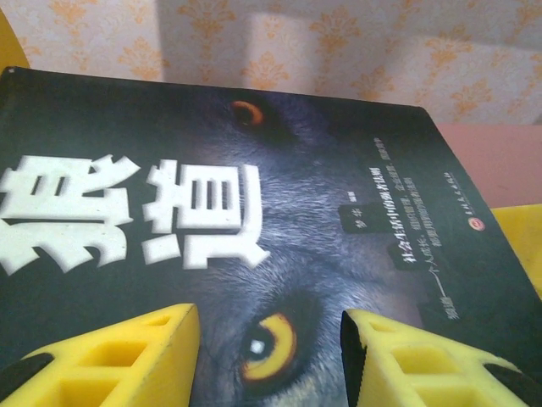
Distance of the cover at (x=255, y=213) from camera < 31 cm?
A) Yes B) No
A) Yes
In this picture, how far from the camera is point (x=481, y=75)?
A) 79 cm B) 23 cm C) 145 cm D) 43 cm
D) 43 cm
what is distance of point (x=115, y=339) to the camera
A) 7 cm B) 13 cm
A) 7 cm
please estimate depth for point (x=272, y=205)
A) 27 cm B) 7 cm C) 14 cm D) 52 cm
C) 14 cm
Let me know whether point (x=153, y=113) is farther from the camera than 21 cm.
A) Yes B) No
B) No
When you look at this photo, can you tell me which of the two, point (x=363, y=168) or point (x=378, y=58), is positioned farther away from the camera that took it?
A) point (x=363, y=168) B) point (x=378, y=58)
B) point (x=378, y=58)
